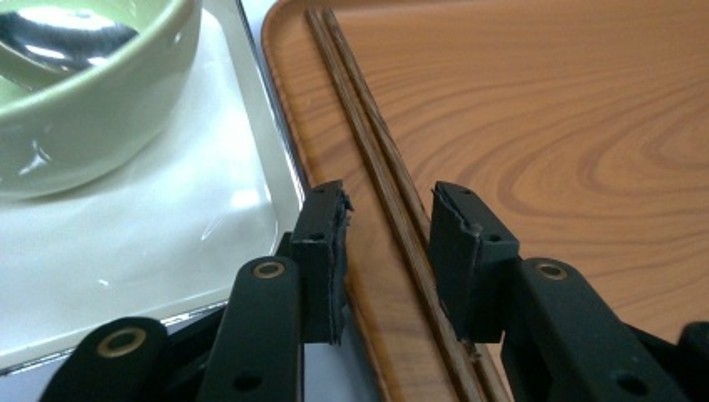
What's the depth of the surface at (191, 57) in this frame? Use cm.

11.4cm

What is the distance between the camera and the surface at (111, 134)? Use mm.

92mm

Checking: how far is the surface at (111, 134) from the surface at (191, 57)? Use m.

0.037m

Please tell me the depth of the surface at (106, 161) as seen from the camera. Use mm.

105mm

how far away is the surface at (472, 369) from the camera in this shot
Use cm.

12.5cm

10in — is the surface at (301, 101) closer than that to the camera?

yes

